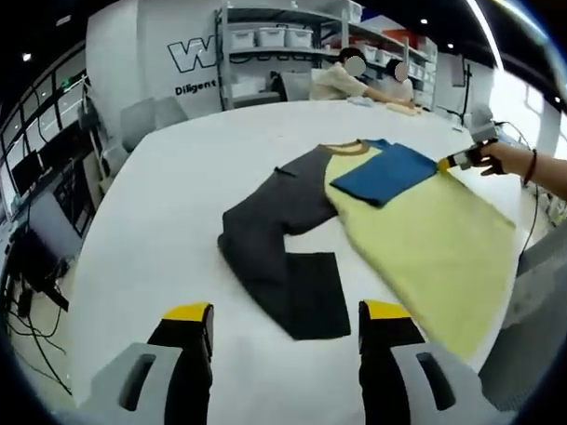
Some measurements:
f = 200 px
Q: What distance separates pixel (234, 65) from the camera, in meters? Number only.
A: 1.966
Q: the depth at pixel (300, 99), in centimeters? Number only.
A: 153.8
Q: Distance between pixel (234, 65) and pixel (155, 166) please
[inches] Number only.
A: 93.3
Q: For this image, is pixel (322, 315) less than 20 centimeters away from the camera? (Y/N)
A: Y
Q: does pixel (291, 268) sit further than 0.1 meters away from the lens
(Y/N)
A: Y
